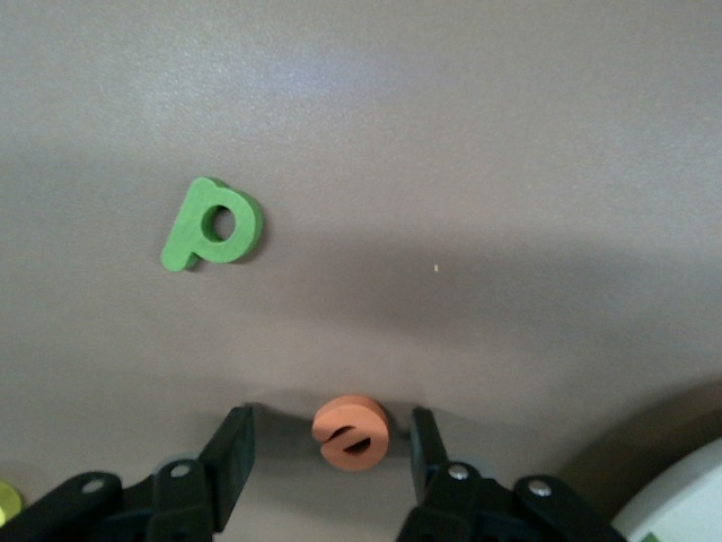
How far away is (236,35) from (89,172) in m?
0.065

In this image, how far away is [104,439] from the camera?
0.531 ft

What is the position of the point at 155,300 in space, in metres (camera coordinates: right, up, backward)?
(-0.072, -0.010, -0.151)

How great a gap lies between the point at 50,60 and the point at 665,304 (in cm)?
21.5

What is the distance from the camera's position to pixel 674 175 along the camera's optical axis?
13.7 centimetres

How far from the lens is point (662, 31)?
0.424 feet

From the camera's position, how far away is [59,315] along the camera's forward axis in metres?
0.153

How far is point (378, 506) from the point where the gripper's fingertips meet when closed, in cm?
3.3

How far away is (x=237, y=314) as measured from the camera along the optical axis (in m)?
0.151

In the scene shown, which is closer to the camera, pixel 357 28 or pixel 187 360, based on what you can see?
pixel 357 28

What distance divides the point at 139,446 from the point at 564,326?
0.525 feet

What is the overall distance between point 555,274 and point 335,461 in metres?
0.098

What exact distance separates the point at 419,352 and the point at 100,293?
112mm

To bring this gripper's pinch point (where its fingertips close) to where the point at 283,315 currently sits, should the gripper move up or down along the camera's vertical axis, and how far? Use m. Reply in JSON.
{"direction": "up", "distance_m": 0.045}

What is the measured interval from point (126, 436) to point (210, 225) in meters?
0.087

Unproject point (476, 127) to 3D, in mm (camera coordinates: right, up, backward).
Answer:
(35, 46, -136)

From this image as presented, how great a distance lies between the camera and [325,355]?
0.501 ft

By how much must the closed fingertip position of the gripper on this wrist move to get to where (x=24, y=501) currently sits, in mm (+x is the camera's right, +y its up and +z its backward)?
(-121, -29, -4)

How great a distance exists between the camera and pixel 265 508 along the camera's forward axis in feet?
0.544

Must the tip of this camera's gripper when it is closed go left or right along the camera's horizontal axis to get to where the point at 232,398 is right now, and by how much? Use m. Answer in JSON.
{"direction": "left", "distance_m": 0.036}

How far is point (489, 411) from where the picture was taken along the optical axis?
15.5cm

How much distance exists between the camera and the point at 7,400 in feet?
0.525

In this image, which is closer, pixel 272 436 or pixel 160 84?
pixel 160 84

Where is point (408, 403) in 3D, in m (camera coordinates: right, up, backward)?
(0.016, -0.047, -0.155)
